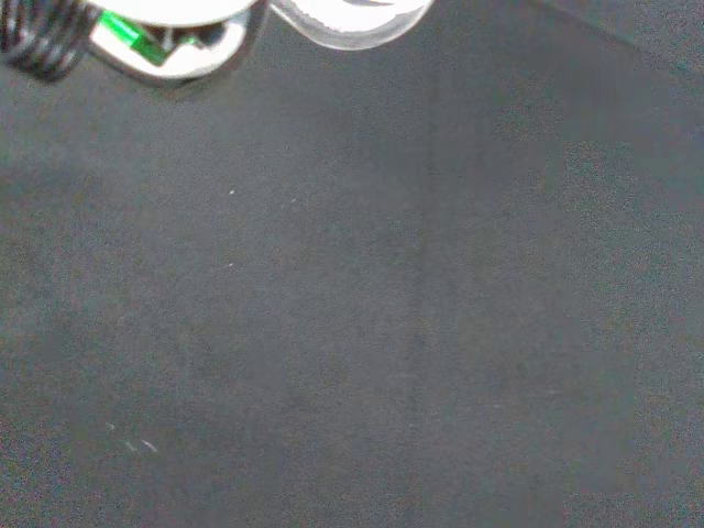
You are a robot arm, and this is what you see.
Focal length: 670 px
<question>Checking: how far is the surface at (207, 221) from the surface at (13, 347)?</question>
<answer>88 millimetres</answer>
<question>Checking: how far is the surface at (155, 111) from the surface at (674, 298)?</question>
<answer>287 millimetres</answer>
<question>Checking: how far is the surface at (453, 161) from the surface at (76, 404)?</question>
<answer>223 millimetres</answer>
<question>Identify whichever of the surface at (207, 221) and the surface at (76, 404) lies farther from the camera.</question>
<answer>the surface at (207, 221)</answer>
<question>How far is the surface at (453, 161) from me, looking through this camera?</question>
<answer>360 millimetres</answer>
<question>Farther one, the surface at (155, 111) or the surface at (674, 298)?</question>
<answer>the surface at (674, 298)</answer>
